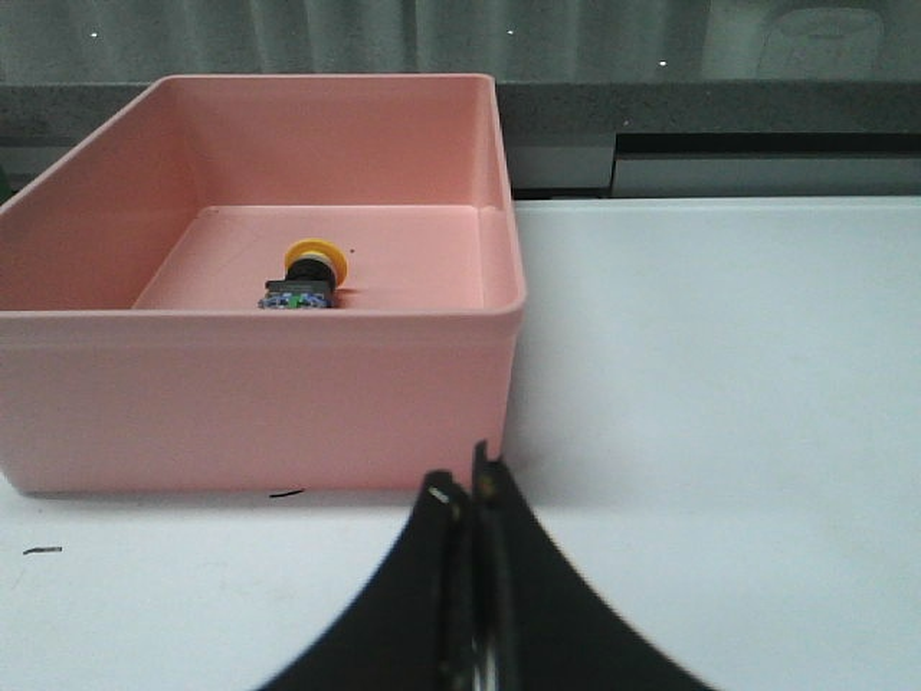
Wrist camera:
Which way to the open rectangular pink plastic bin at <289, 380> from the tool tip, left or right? The answer is left.
